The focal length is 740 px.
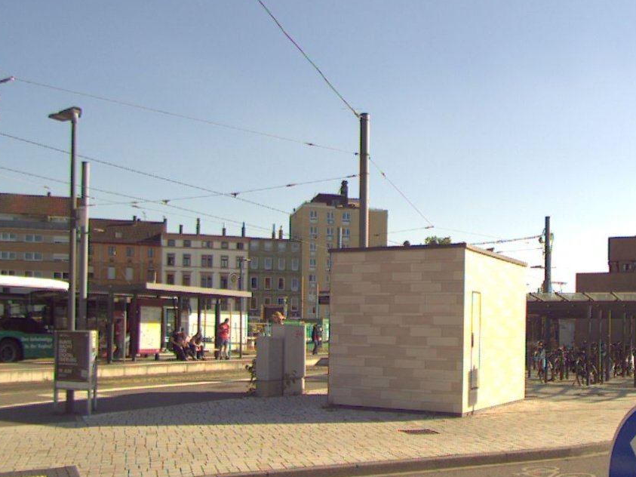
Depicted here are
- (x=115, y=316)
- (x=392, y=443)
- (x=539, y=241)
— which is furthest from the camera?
(x=539, y=241)

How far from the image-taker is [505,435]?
363 inches

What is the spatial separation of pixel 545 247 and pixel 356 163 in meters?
19.2

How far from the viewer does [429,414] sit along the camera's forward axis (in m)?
11.9

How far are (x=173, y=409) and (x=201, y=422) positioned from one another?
53.3 inches

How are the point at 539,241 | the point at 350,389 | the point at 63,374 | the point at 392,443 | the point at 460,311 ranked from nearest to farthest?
the point at 392,443, the point at 63,374, the point at 460,311, the point at 350,389, the point at 539,241

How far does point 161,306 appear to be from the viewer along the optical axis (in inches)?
1334

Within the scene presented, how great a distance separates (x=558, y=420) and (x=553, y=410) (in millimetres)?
1526

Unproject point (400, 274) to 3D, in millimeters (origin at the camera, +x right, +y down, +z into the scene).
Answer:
(1483, 616, 13219)

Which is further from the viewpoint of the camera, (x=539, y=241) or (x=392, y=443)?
(x=539, y=241)

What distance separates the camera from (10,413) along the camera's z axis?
11.0 meters

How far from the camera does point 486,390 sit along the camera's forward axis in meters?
13.7

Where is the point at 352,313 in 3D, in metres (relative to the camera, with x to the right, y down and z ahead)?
(0.66, 1.33, 13.63)

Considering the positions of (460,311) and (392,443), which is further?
(460,311)

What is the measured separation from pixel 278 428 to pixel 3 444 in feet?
10.9

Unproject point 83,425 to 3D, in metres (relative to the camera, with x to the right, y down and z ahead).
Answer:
(-3.08, 2.38, 9.91)

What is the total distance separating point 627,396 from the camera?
7.23 feet

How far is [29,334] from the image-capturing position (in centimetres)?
2815

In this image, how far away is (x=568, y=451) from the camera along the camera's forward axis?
337 inches

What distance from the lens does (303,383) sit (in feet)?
54.1

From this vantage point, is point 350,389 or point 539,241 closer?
point 350,389

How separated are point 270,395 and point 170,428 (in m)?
4.62

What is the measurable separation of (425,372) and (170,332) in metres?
19.2
